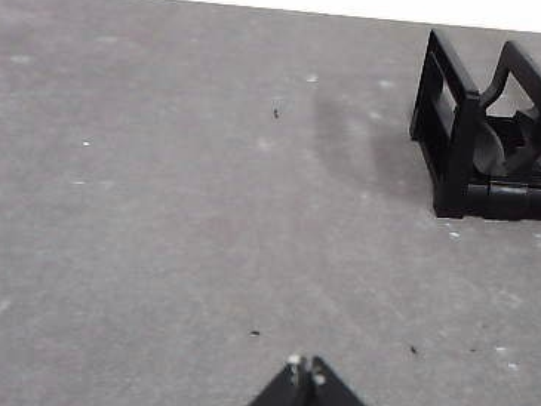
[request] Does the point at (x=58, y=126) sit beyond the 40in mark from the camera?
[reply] no
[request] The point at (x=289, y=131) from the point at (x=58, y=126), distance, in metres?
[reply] 0.158m
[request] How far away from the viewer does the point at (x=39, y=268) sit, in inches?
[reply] 13.1in
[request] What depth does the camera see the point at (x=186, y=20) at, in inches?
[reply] 27.2in
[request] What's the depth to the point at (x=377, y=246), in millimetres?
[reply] 370mm
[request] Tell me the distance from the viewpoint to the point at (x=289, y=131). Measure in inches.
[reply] 19.2in
